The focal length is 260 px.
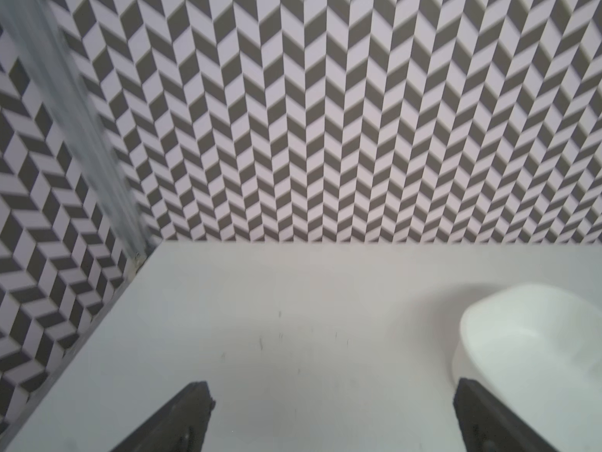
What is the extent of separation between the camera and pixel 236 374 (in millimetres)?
269

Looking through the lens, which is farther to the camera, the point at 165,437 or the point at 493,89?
the point at 493,89

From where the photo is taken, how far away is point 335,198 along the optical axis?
0.43 meters

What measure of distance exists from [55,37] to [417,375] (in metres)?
0.54

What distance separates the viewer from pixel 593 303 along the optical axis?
326mm

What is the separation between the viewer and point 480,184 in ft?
1.35

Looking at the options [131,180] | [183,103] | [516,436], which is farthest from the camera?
[131,180]

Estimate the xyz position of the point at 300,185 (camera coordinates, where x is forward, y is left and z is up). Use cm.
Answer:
(42.1, -0.2, 5.9)

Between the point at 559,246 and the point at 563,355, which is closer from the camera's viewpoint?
the point at 563,355

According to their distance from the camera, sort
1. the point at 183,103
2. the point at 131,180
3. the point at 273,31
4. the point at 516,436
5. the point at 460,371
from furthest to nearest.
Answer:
the point at 131,180 > the point at 183,103 > the point at 273,31 > the point at 460,371 > the point at 516,436

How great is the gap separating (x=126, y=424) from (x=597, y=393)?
1.505ft

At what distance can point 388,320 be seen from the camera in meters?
0.31

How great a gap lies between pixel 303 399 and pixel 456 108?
396mm

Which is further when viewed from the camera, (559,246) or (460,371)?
(559,246)

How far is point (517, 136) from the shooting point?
1.220 feet

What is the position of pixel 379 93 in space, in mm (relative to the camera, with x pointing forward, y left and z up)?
(353, -109, 167)

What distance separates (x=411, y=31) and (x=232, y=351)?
0.41 meters

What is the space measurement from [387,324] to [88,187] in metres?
0.44

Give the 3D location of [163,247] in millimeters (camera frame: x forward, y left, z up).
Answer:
(429, 220, -34)

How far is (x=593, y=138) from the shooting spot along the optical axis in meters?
0.37

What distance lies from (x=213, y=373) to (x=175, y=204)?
272 mm

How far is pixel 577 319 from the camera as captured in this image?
0.27m

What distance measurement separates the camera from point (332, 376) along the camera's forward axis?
0.26m
